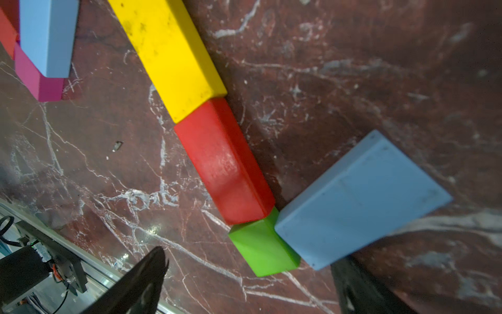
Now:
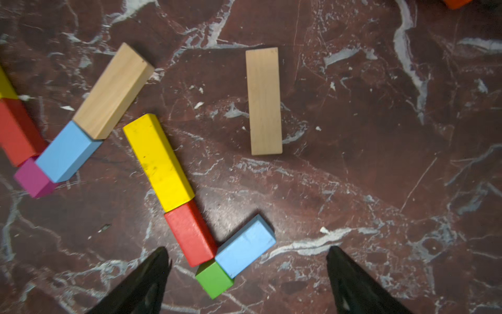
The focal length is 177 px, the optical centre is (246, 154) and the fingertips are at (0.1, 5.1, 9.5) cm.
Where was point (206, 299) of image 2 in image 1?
[248, 269]
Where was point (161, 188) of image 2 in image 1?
[160, 72]
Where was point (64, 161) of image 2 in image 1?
[40, 38]
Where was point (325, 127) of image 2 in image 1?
out of view
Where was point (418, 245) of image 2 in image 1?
out of view
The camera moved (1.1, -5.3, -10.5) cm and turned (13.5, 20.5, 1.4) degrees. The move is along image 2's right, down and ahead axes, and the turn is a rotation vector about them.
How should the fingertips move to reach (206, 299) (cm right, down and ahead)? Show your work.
Same point in image 1: (248, 269)
Lens distortion: small
Corrected for the turn = (248, 269) rotated by (-13.5, -20.5, -1.4) degrees = (179, 353)
Parallax in y = 353 - 299 = 54 px
Pixels from centre = 353 - 154 = 199 px
Depth = (focal length * move down - pixels from centre * move ahead) / parallax = (177 * (-5.3) - 199 * (-10.5)) / 54 = (-938.1 - (-2089.5)) / 54 = 1151.4 / 54 = 21.3 cm
Right of the camera ~ -4.9 cm
Down from the camera ~ 16.4 cm
Offset = (right, down, depth) - fingertips = (-4.9, 16.4, 21.3) - (0.1, 5.1, 9.5) = (-5.0, 11.3, 11.8) cm
Would closing now pinch that exact spot? no
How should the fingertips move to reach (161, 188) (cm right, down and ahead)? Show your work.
Same point in image 1: (160, 72)
Lens distortion: small
Corrected for the turn = (160, 72) rotated by (-13.5, -20.5, -1.4) degrees = (72, 107)
Parallax in x = 72 - 161 = -89 px
Pixels from centre = 72 - 246 = -174 px
Depth = (focal length * move right - pixels from centre * move ahead) / parallax = (177 * 1.1 - (-174) * (-10.5)) / (-89) = (194.7 - 1827) / (-89) = -1632.3 / (-89) = 18.3 cm
Right of the camera ~ -8.9 cm
Down from the camera ~ 3.3 cm
Offset = (right, down, depth) - fingertips = (-8.9, 3.3, 18.3) - (0.1, 5.1, 9.5) = (-9.0, -1.8, 8.8) cm
Would closing now pinch that exact spot? no
